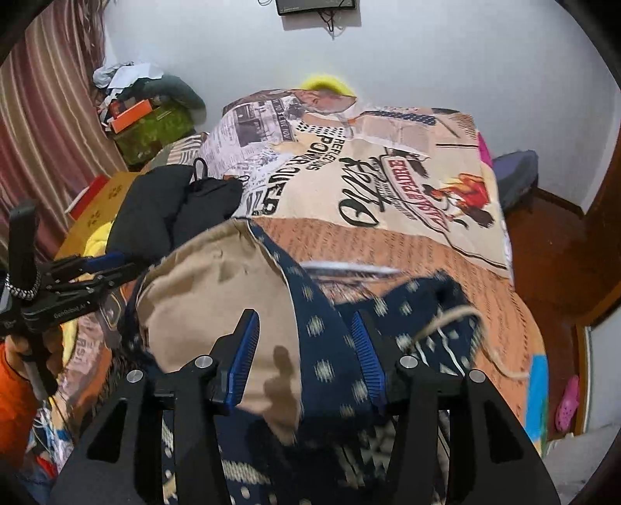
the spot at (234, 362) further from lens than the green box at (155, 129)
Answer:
no
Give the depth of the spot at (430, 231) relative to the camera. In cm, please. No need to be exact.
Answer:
26 cm
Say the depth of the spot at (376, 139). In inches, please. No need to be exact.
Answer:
19 in
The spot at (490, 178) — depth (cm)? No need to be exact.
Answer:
44 cm
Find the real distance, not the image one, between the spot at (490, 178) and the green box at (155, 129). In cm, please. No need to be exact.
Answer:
173 cm
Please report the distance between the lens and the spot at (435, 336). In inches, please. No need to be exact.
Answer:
6 in
